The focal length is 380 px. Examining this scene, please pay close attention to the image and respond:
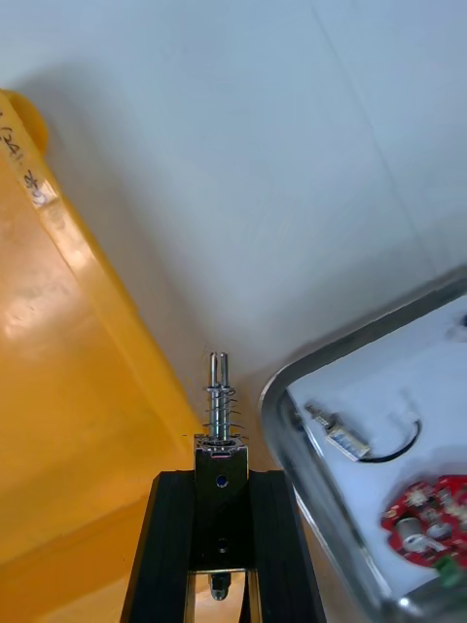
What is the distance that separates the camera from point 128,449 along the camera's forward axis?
10.90 inches

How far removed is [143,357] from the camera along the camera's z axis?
19.5 cm

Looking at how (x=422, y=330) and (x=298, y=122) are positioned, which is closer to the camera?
(x=298, y=122)

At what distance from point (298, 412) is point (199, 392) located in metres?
0.07

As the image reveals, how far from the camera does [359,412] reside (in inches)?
10.71

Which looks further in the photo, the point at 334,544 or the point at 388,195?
the point at 334,544

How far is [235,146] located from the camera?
24.2 centimetres

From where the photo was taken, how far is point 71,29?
229mm

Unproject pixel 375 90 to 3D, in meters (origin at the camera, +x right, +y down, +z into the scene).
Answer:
(0.094, -0.133, 0.237)

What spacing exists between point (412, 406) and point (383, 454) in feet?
0.14

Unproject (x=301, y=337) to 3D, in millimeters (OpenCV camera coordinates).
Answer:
(53, 24, 264)

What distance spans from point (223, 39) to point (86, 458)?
29.6 cm

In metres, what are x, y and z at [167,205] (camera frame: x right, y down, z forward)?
(-0.036, -0.062, 0.248)

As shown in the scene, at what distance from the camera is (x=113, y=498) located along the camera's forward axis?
284mm

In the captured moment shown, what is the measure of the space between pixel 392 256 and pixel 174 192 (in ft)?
0.49

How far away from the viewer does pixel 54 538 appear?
290mm

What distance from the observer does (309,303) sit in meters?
0.26

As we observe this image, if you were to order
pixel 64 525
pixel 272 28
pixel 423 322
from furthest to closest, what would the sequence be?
pixel 64 525
pixel 423 322
pixel 272 28

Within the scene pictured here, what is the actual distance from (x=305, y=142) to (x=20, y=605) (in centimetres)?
35.1

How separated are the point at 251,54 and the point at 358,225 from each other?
125mm

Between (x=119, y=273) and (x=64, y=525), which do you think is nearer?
(x=119, y=273)

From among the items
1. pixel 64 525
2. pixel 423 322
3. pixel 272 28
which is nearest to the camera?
pixel 272 28

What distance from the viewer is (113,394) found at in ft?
0.88
